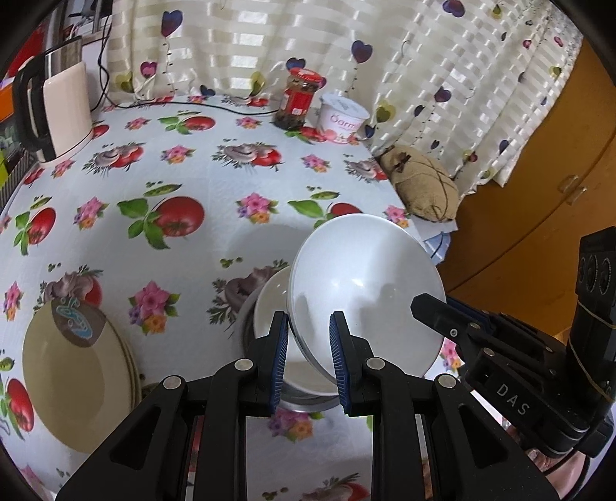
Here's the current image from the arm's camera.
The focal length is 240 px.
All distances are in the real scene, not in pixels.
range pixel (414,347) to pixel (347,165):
38.8cm.
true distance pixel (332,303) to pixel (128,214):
27.2cm.
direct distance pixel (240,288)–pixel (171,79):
51.2cm.
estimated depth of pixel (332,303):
16.6cm.
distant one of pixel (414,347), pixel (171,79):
Pixel (171,79).
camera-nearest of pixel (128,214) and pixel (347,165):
Pixel (128,214).
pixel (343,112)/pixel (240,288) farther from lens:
Pixel (343,112).
